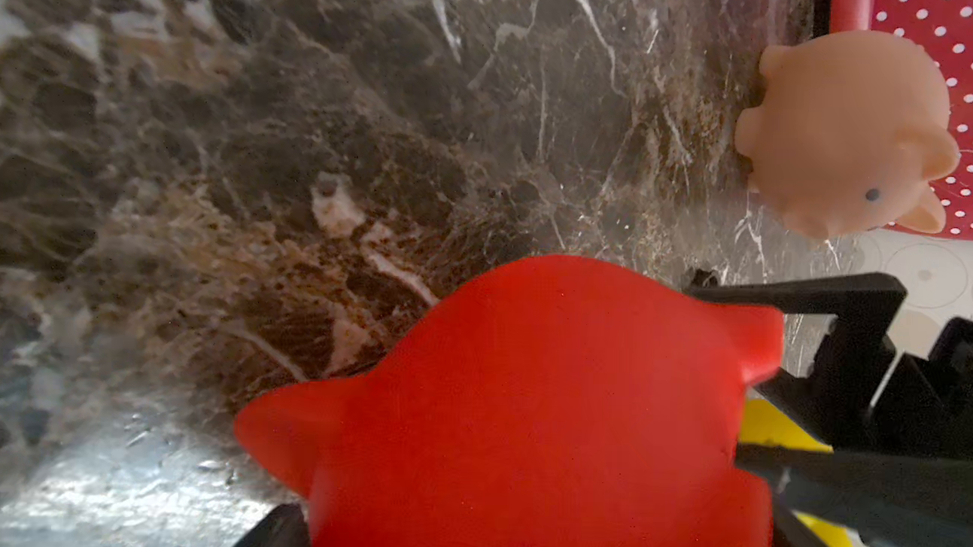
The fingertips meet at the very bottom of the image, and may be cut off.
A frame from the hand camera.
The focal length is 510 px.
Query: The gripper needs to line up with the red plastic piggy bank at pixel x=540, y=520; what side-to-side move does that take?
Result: right 0.2 cm
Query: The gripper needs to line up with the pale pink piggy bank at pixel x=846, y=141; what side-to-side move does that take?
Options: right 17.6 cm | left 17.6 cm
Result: right 17.6 cm
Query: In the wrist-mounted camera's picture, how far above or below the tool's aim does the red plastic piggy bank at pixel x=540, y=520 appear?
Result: up 1.5 cm
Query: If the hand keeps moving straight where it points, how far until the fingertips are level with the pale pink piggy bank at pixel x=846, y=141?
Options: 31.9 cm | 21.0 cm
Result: 21.0 cm
